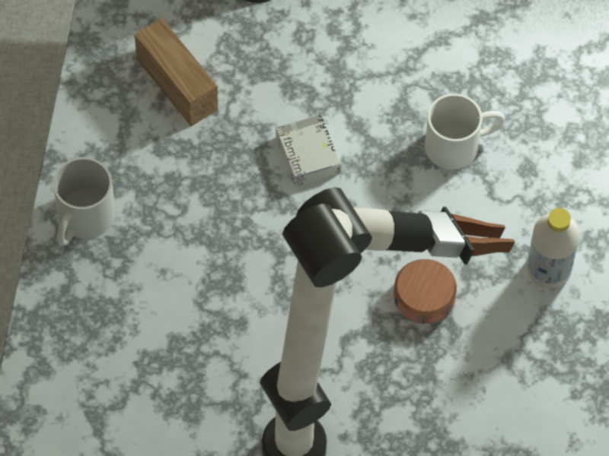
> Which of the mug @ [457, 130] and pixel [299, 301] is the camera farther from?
The mug @ [457, 130]
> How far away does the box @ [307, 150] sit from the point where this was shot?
Approx. 3.8 m
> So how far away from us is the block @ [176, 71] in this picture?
Approx. 3.8 m
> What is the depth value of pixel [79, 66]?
Approx. 3.9 m
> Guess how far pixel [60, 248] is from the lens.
Approx. 3.8 m
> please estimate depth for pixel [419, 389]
Approx. 3.7 m
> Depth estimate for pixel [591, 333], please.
Approx. 3.7 m
